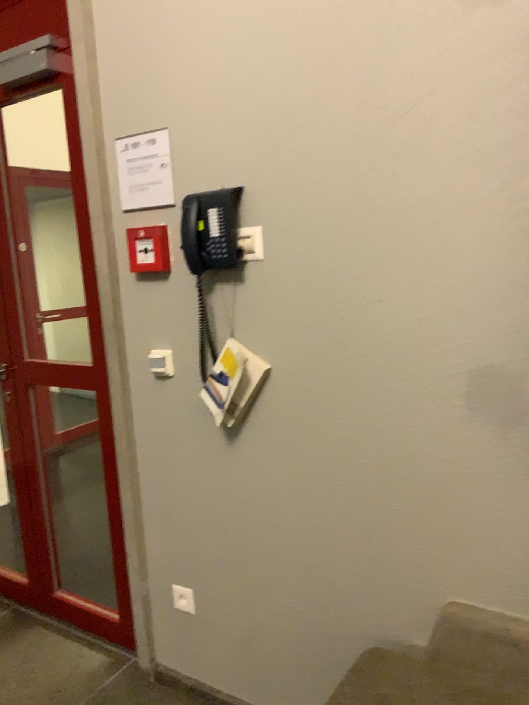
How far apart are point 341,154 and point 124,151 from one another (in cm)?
72

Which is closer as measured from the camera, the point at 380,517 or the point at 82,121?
the point at 380,517

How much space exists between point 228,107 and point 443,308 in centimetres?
77

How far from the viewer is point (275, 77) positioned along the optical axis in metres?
1.44

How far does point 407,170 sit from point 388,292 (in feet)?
0.91

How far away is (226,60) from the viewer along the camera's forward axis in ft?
4.98

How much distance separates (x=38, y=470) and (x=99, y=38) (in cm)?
164

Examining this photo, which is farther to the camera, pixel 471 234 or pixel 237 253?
pixel 237 253

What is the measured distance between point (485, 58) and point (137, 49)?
979 millimetres

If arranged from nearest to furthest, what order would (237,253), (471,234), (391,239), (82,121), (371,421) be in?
(471,234) → (391,239) → (371,421) → (237,253) → (82,121)

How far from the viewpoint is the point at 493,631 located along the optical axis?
133cm

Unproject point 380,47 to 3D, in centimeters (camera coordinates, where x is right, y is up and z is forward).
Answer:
(26, 66, 129)

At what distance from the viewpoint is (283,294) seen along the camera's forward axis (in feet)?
5.04

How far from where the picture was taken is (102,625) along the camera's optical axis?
2273mm

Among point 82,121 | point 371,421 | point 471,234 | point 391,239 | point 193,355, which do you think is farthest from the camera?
point 82,121

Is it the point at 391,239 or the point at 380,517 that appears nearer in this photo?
the point at 391,239

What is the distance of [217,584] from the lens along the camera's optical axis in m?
1.84

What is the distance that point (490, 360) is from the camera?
1276 millimetres

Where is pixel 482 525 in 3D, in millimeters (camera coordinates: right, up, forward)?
(504, -417, 1343)

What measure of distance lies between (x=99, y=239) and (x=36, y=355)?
2.36ft

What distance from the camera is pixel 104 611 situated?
230cm

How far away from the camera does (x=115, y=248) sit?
1.82 meters

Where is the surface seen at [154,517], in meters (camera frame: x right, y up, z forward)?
(-0.36, -0.58, 1.95)
